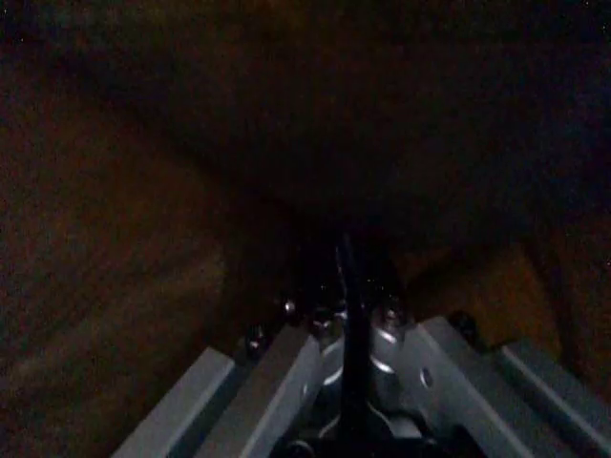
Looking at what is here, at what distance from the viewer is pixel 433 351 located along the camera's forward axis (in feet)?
0.235

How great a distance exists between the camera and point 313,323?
0.085 metres

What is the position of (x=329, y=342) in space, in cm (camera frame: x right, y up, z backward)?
(0.8, -2.3, -8.4)

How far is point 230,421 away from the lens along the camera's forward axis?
6.2 centimetres

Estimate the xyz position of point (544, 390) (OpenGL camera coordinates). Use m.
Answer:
(0.052, -0.026, -0.065)

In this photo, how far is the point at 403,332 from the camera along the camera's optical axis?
3.29 inches

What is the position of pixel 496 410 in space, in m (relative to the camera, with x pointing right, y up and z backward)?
(0.037, -0.026, -0.058)

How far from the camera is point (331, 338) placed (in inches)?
3.33

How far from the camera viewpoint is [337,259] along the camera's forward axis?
0.110 meters

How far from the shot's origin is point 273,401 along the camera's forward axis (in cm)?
6.5

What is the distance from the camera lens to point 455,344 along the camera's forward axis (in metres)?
0.071

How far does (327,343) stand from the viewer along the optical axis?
0.276ft
